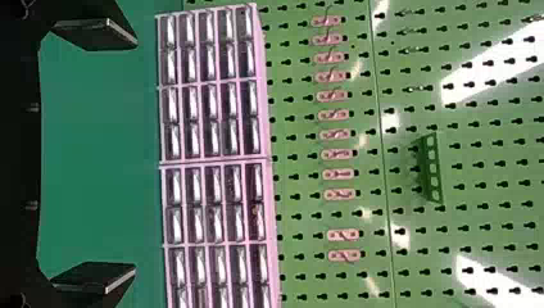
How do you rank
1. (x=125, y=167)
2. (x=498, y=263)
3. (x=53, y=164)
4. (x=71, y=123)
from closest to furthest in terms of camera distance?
(x=53, y=164), (x=71, y=123), (x=125, y=167), (x=498, y=263)

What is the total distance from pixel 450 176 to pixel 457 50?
31.3 centimetres

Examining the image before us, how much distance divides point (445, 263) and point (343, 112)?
43.9 centimetres

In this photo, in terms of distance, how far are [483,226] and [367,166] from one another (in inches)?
12.25

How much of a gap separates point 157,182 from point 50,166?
0.233m

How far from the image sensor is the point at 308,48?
2.351 feet

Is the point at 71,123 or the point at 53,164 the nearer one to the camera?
the point at 53,164

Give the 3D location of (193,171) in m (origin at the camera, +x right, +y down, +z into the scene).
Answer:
(-0.165, 0.030, 0.569)

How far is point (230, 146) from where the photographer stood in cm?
57.0

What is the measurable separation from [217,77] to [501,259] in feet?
2.527

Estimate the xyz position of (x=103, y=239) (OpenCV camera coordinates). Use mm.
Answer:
(-254, 124, 410)

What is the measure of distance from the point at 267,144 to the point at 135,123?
27.2cm

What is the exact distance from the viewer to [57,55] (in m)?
0.350

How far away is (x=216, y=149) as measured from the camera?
566 millimetres

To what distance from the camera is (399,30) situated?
2.285 ft

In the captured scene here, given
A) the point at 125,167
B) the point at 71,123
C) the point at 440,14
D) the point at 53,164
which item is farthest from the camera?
the point at 440,14

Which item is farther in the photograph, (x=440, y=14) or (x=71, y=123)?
(x=440, y=14)

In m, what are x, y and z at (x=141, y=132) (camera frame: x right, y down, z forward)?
(-0.250, -0.045, 0.523)

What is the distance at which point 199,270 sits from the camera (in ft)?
1.817

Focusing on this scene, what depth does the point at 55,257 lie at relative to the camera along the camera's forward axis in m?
0.333

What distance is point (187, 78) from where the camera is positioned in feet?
1.923

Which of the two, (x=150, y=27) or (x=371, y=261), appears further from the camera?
(x=371, y=261)

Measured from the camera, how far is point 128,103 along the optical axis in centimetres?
49.2
